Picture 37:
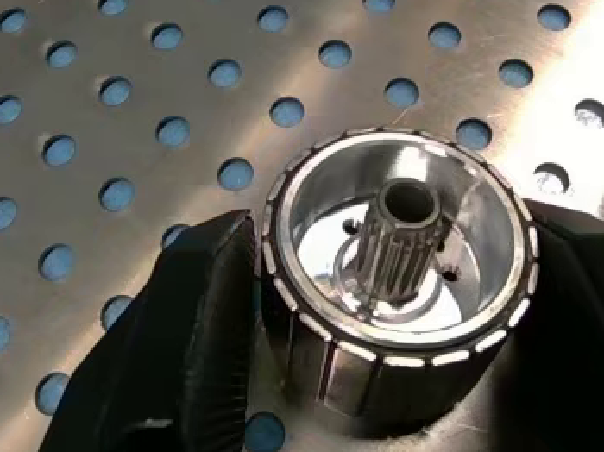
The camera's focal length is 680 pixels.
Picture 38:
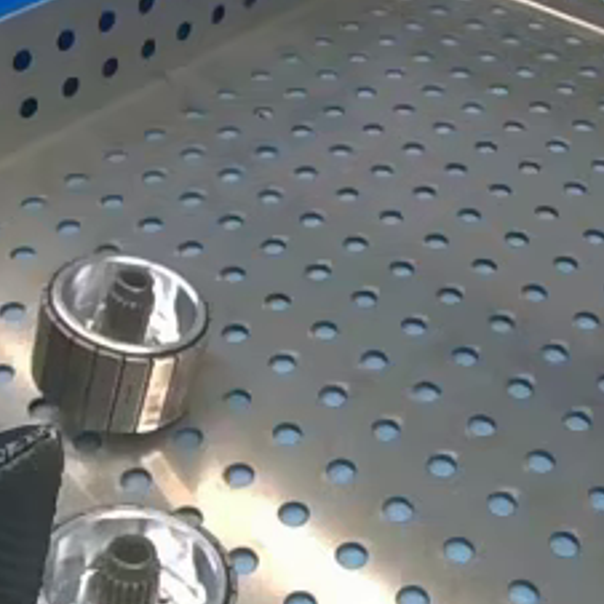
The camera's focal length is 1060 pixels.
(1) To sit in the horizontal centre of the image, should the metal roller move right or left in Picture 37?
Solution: left
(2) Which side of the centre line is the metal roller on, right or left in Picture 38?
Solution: left
